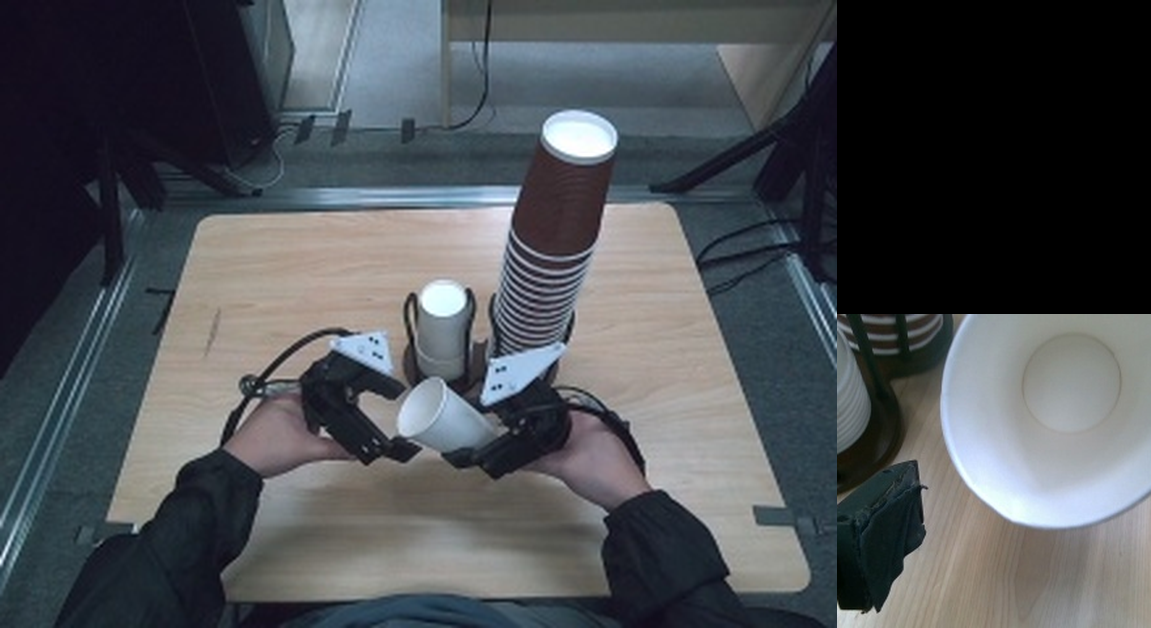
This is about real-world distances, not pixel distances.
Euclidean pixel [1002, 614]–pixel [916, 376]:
187 mm
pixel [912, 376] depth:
231 mm
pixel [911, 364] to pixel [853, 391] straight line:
70 mm
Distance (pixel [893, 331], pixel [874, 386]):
40 mm
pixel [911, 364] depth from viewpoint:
222 mm
